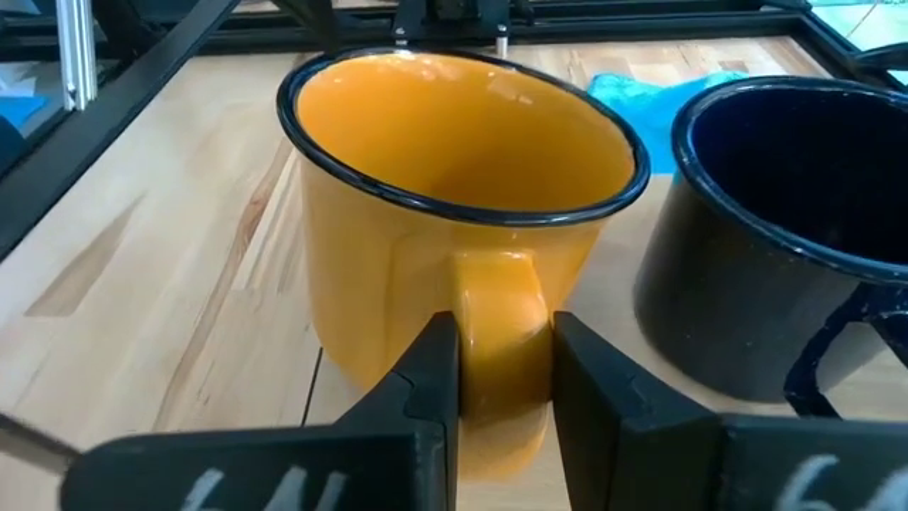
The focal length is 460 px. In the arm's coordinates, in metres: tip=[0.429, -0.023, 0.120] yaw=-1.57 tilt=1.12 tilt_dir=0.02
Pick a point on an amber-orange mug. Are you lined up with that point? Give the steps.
Amber-orange mug: pixel (427, 284)
Going straight down, the gripper lands at: (507, 334)
Offset right in the image ≈ -0.019 m
Offset up in the image ≈ 0.008 m
Image right, in the arm's axes = (cos(yaw), sin(yaw)) = (cos(-1.57), sin(-1.57)) = (0.001, -1.000)
Image up, in the arm's axes = (-sin(yaw), cos(yaw)) = (1.000, 0.001)
Move = offset right * image right + offset up * image up = -0.019 * (0.001, -1.000) + 0.008 * (1.000, 0.001) = (0.008, 0.019) m
New position = tip + move = (0.429, -0.023) + (0.008, 0.019) = (0.437, -0.004) m
Length of the move = sqrt(0.008^2 + 0.019^2) = 0.021 m
Lined up (within 0.02 m)? 0.021 >= 0.02, so no
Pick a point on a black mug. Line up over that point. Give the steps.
Black mug: pixel (795, 243)
Going straight down, the gripper lands at: (507, 334)
Offset right in the image ≈ 0.082 m
Offset up in the image ≈ 0.028 m
Image right, in the arm's axes = (cos(yaw), sin(yaw)) = (cos(-1.57), sin(-1.57)) = (0.001, -1.000)
Image up, in the arm's axes = (-sin(yaw), cos(yaw)) = (1.000, 0.001)
Move = offset right * image right + offset up * image up = 0.082 * (0.001, -1.000) + 0.028 * (1.000, 0.001) = (0.028, -0.082) m
New position = tip + move = (0.429, -0.023) + (0.028, -0.082) = (0.457, -0.105) m
Length of the move = sqrt(0.028^2 + (-0.082)^2) = 0.087 m
Lined up before moving (within 0.02 m)? 0.087 >= 0.02, so no
